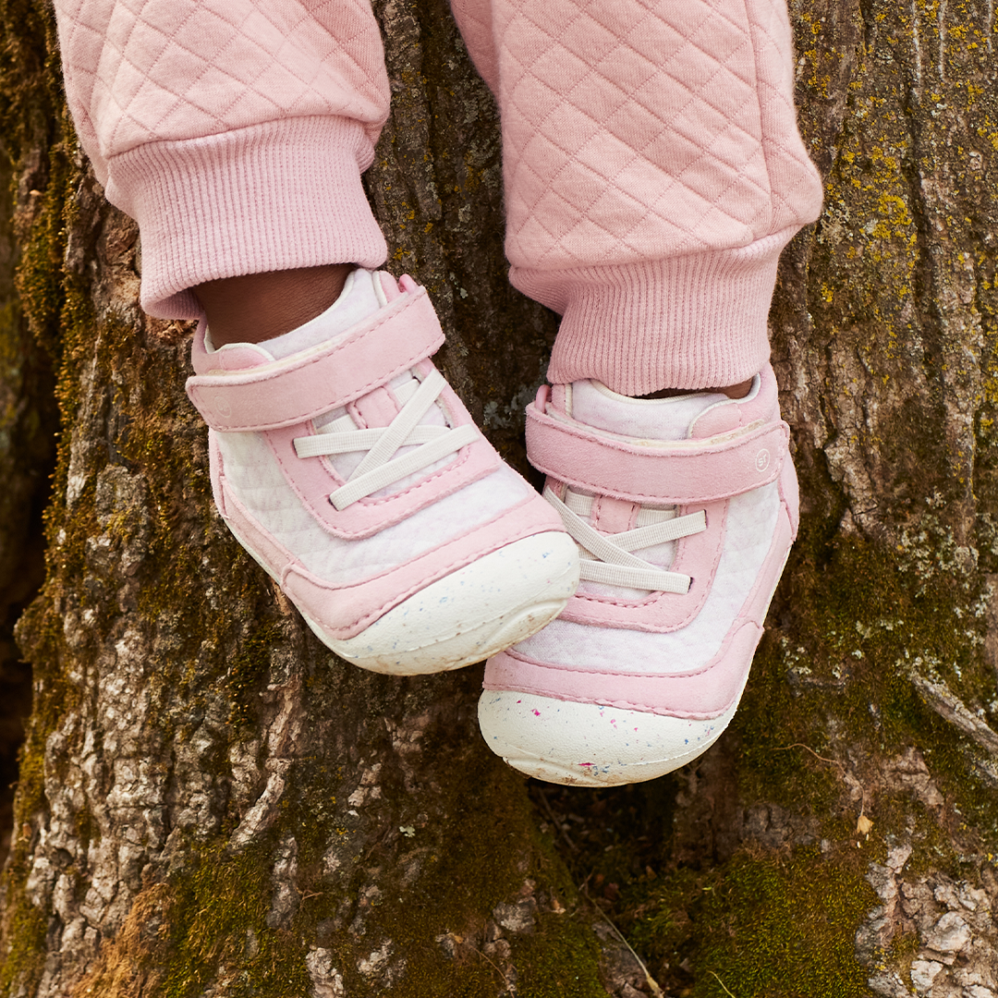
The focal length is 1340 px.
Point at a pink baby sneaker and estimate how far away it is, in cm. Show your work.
Position in the image: (646, 580)
Edges: (580, 784), (709, 395)
Apparent size = √((709 − 580)² + (784 − 395)²) = 410 px
Physical size ≈ 12.0 cm
Depth = focal length × physical size / apparent size = 1340 × 12.0 / 410 = 39.2 cm
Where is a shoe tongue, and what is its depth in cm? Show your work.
Position in the image: (312, 329)
Edges: (225, 367), (381, 289)
Apparent size = √((381 − 225)² + (367 − 289)²) = 174 px
Physical size ≈ 4.7 cm
Depth = focal length × physical size / apparent size = 1340 × 4.7 / 174 = 36.2 cm
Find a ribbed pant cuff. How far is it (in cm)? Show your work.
Position in the image: (247, 206)
Edges: (139, 227), (359, 182)
Apparent size = √((359 − 139)² + (227 − 182)²) = 225 px
Physical size ≈ 5.9 cm
Depth = focal length × physical size / apparent size = 1340 × 5.9 / 225 = 35.1 cm
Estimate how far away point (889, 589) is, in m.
0.453
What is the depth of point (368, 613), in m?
0.356
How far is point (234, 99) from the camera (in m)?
0.346
